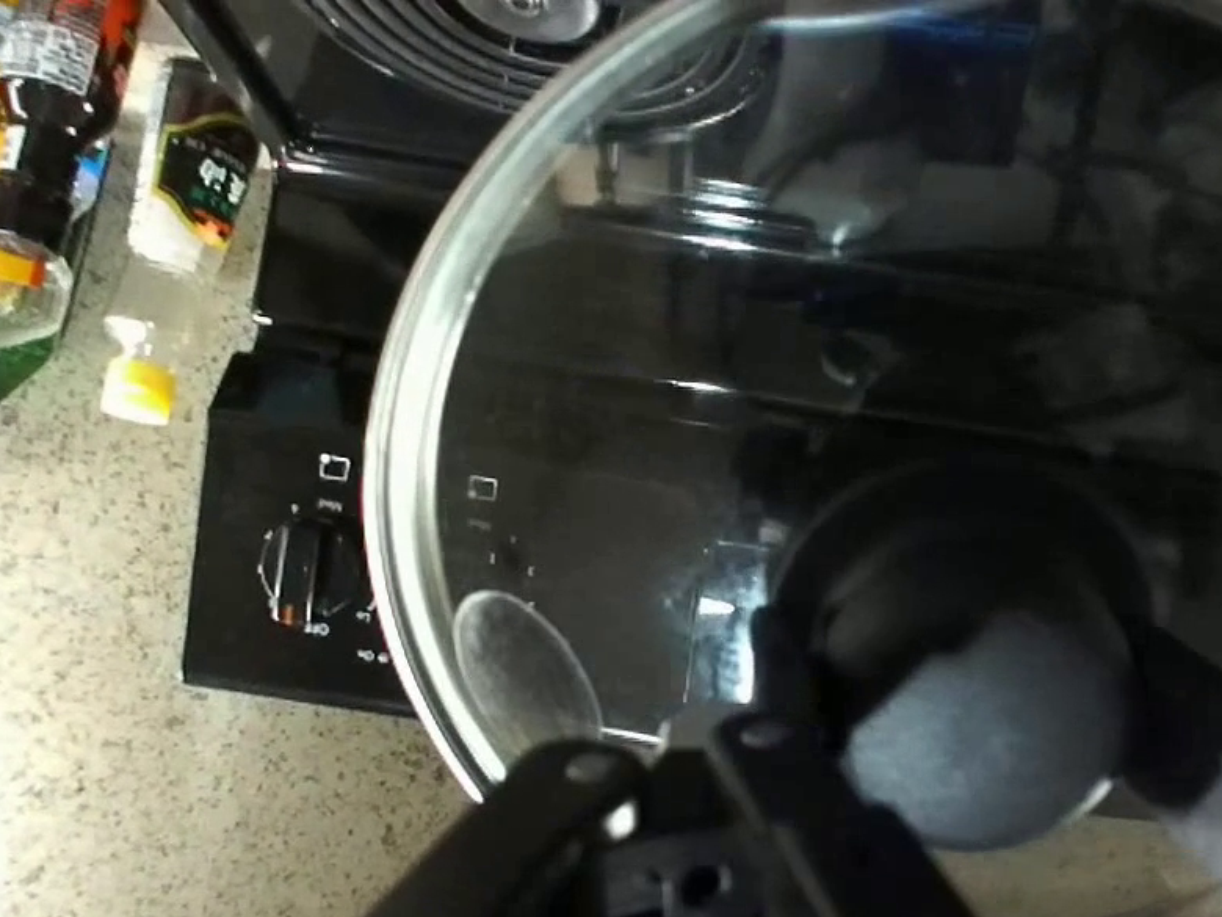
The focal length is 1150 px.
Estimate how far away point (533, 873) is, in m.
0.101
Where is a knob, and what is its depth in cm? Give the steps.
Position in the image: (310, 558)
Endpoints: (310, 518), (310, 632)
Span in the image = 632 - 518 = 114 px
Real span ≈ 5.9 cm
Distance from the camera = focal length * real span / span in the image = 1150 * 5.9 / 114 = 59.5 cm
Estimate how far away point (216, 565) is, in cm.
58.8
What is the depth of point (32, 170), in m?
0.514
